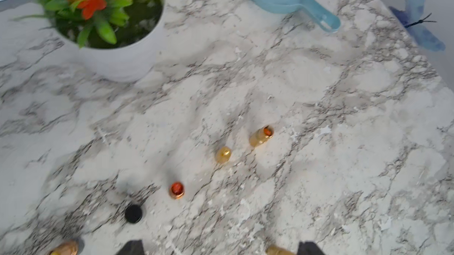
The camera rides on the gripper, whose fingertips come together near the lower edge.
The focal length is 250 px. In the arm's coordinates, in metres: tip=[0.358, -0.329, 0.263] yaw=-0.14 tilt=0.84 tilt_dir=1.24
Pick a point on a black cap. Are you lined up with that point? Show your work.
Black cap: pixel (132, 213)
Where the gripper would land if lowered straight down: (179, 221)
Offset right in the picture ~ -0.054 m
Offset up in the picture ~ 0.011 m
Picture right, in the arm's axes = (cos(yaw), sin(yaw)) = (cos(-0.14), sin(-0.14)) = (0.990, -0.140)
Picture up, in the arm's axes = (-sin(yaw), cos(yaw)) = (0.140, 0.990)
Move = offset right * picture right + offset up * picture up = -0.054 * (0.990, -0.140) + 0.011 * (0.140, 0.990) = (-0.052, 0.018) m
New position = tip + move = (0.358, -0.329) + (-0.052, 0.018) = (0.306, -0.311) m
Distance to move = sqrt((-0.052)**2 + 0.018**2) = 0.055 m
Lined up (within 0.02 m)? 0.055 >= 0.02, so no
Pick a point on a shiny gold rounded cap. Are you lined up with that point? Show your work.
Shiny gold rounded cap: pixel (223, 153)
Where the gripper would land if lowered straight down: (179, 221)
Offset right in the picture ~ 0.052 m
Offset up in the picture ~ 0.078 m
Picture right, in the arm's axes = (cos(yaw), sin(yaw)) = (cos(-0.14), sin(-0.14)) = (0.990, -0.140)
Picture up, in the arm's axes = (-sin(yaw), cos(yaw)) = (0.140, 0.990)
Move = offset right * picture right + offset up * picture up = 0.052 * (0.990, -0.140) + 0.078 * (0.140, 0.990) = (0.062, 0.070) m
New position = tip + move = (0.358, -0.329) + (0.062, 0.070) = (0.420, -0.259) m
Distance to move = sqrt(0.062**2 + 0.070**2) = 0.094 m
Lined up (within 0.02 m)? 0.094 >= 0.02, so no
